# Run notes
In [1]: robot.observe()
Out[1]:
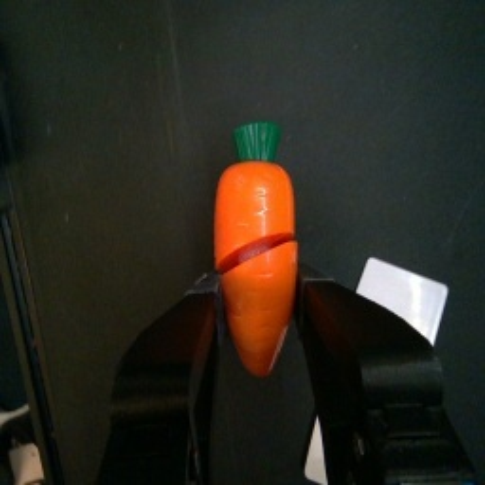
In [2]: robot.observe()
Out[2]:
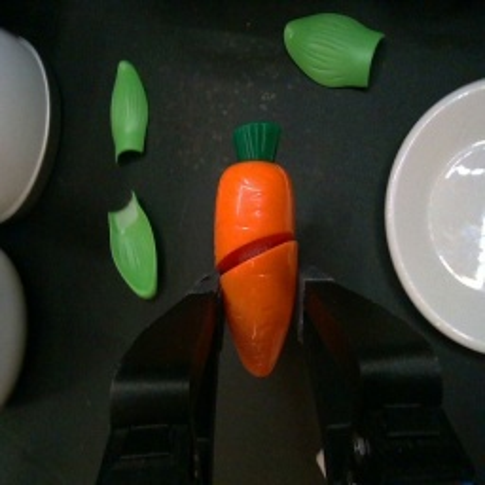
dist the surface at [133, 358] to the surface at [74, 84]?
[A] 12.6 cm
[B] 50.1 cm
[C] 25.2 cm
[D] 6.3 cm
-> [C] 25.2 cm
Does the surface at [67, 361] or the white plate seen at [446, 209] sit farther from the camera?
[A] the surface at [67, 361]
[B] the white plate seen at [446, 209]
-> [A] the surface at [67, 361]
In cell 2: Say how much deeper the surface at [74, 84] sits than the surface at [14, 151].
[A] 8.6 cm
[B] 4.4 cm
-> [B] 4.4 cm
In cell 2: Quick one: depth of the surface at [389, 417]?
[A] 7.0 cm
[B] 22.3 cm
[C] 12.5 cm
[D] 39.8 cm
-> [A] 7.0 cm
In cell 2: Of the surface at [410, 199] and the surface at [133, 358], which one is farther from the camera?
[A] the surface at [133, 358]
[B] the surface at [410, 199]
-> [B] the surface at [410, 199]
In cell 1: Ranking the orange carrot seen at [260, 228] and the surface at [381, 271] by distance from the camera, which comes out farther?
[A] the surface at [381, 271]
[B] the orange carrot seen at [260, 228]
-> [A] the surface at [381, 271]
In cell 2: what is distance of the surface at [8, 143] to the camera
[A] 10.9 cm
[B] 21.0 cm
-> [B] 21.0 cm
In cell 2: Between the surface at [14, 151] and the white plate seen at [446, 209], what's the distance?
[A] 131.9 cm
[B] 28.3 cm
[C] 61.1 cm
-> [B] 28.3 cm
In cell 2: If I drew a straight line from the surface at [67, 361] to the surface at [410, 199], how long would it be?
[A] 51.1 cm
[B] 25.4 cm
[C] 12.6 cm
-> [B] 25.4 cm
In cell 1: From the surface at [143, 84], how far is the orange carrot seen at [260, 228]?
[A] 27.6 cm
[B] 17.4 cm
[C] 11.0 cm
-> [C] 11.0 cm
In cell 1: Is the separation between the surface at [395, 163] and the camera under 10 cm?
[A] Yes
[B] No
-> [B] No
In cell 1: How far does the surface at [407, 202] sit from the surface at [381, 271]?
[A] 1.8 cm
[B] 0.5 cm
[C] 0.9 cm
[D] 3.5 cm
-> [D] 3.5 cm
